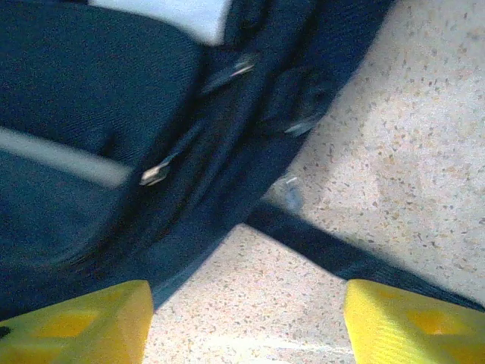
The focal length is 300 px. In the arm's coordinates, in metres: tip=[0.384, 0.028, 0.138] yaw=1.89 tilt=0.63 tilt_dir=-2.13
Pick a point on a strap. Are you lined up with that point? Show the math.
Strap: at (332, 253)
Where the gripper would land, going straight down: (323, 236)
Gap right in the image: about 0.007 m
Gap up in the image: about -0.012 m
Image right, in the arm's axes = (cos(yaw), sin(yaw)) = (cos(1.89), sin(1.89)) = (-0.314, 0.949)
Image up, in the arm's axes = (-sin(yaw), cos(yaw)) = (-0.949, -0.314)
Move = gap right * image right + gap up * image up = 0.007 * (-0.314, 0.949) + (-0.012) * (-0.949, -0.314) = (0.009, 0.010) m
Goal = tip + move = (0.384, 0.028) + (0.009, 0.010) = (0.393, 0.038) m
Distance to move = sqrt(0.009^2 + 0.010^2) = 0.013 m
Lined up (within 0.02 m)? 0.013 < 0.02, so yes
